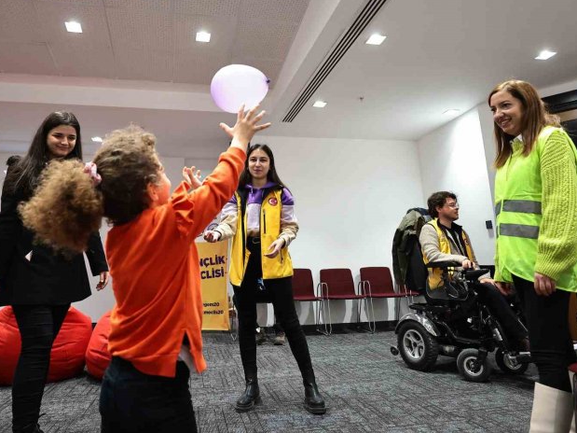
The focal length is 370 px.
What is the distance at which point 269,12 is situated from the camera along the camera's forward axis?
3.71 meters

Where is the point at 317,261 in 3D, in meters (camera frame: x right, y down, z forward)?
(0.46, 0.73, 5.87)

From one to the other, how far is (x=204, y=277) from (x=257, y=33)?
10.2ft

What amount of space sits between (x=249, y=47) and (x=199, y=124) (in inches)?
60.7

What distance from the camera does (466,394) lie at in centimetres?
230

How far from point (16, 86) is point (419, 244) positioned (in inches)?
198

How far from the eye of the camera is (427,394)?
2.30m

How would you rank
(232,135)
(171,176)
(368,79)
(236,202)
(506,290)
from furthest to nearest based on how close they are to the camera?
(171,176), (368,79), (236,202), (506,290), (232,135)

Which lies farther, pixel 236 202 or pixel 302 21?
pixel 302 21

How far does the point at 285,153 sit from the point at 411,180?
2294mm

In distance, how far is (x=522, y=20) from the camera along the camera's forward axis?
3.37 meters

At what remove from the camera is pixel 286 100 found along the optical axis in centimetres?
479

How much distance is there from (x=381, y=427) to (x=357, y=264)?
14.1 feet

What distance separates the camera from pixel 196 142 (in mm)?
6140

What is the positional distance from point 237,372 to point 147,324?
2.31 metres

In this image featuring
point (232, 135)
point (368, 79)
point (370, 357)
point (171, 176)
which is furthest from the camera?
point (171, 176)

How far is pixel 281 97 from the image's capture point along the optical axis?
471 cm

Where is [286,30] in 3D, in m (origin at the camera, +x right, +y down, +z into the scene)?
(-0.02, -2.03, 3.98)

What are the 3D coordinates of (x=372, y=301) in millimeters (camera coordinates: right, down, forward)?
(1312, 1341, 5775)

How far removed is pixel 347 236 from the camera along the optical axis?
20.0ft

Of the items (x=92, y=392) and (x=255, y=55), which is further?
(x=255, y=55)

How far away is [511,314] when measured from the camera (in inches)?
99.7
